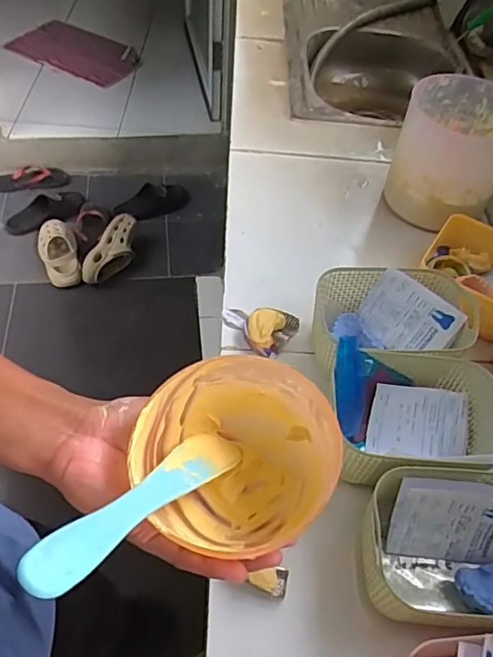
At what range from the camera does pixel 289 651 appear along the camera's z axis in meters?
0.421

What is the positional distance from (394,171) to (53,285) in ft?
4.399

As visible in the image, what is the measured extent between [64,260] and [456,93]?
1.377 meters

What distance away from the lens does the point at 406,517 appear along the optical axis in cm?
45.7

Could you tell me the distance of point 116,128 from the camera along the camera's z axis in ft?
7.545

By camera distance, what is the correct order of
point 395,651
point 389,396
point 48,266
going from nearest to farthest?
point 395,651, point 389,396, point 48,266

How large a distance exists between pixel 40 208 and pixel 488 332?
1.760 meters

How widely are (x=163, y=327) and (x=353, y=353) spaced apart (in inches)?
55.37

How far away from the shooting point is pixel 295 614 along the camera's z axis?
442 mm

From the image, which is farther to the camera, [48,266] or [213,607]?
[48,266]

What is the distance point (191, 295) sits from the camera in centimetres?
188.1

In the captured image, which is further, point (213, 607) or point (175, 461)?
point (213, 607)

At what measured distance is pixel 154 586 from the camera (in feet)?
3.749

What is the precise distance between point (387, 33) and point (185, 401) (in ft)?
3.937

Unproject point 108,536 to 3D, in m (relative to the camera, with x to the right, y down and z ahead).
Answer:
(-0.065, 0.098, 0.243)

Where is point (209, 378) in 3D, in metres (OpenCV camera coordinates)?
(-0.024, 0.033, 0.340)

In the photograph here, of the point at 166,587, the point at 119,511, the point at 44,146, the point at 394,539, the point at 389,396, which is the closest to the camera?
the point at 119,511

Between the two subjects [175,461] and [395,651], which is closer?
[175,461]

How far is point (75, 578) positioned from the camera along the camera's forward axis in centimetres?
21.7

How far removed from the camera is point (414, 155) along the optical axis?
73.1 cm

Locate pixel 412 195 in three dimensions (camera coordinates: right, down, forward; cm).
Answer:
(24.1, -19.1, 77.2)

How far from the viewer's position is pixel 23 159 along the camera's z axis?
214.7 cm

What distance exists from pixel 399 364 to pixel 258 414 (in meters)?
0.228
